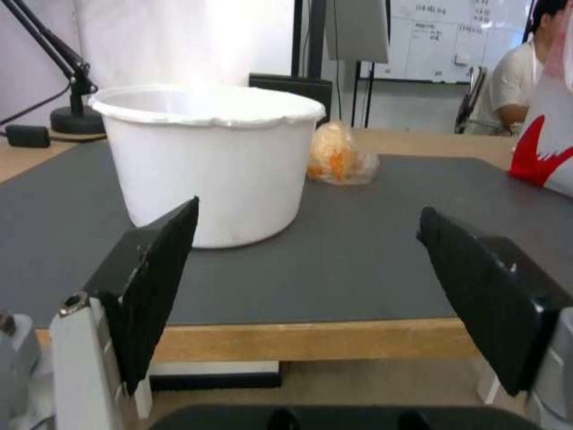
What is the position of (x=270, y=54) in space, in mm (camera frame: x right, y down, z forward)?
(-42, -320, 764)

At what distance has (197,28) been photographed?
2.399 feet

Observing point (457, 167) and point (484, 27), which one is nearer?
point (457, 167)

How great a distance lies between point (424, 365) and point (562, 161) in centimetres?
100.5

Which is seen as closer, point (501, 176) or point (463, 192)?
point (463, 192)

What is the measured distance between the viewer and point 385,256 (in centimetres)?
27.4

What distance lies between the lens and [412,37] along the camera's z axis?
2640mm

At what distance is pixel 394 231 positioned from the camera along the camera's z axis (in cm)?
31.6

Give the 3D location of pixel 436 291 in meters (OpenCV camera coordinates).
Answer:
(0.124, 0.047, 0.238)

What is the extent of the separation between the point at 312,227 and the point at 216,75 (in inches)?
22.80

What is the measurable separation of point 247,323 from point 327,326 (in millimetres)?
57

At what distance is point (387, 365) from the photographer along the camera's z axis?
1.226 m

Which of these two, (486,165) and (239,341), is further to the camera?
(486,165)

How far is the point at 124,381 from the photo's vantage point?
0.266ft

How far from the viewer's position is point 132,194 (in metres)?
0.256

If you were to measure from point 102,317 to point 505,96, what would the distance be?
7.872ft

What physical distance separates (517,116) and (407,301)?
219.7cm

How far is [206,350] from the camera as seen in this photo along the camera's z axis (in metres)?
0.202

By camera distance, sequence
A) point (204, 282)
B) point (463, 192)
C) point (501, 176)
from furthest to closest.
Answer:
point (501, 176) → point (463, 192) → point (204, 282)

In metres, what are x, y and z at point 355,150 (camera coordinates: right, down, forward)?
(0.101, -0.071, 0.421)

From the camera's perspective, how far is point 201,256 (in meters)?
0.253

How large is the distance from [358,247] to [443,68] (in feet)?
9.941

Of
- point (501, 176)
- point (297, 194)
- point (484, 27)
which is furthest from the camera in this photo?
point (484, 27)
